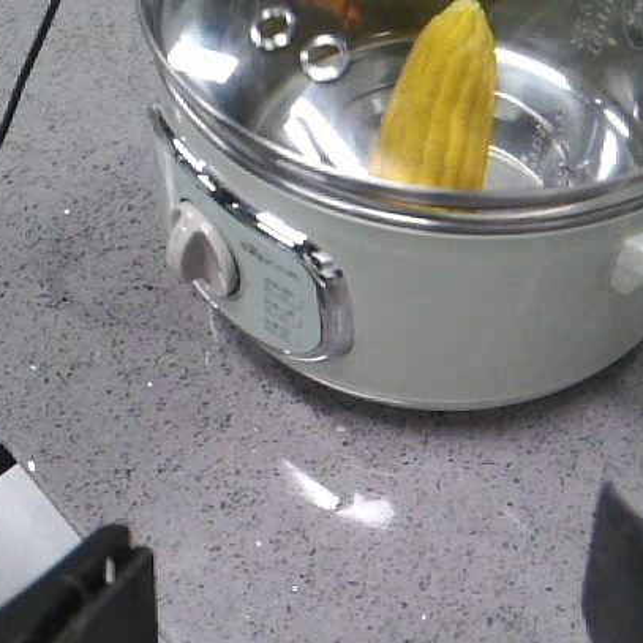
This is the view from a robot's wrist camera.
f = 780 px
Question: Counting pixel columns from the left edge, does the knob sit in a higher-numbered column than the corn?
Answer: No.

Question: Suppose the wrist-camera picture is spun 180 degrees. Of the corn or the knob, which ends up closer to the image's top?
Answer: The knob.

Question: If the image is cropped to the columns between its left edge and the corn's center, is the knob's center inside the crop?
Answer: Yes.

